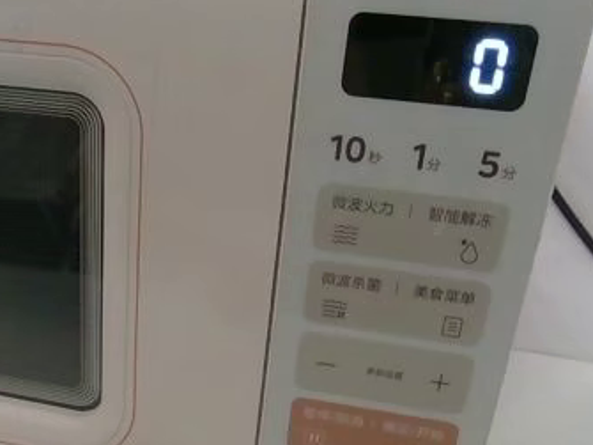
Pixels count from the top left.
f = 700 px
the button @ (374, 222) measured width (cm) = 2.1
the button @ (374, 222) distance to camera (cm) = 22.1
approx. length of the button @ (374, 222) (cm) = 5.8
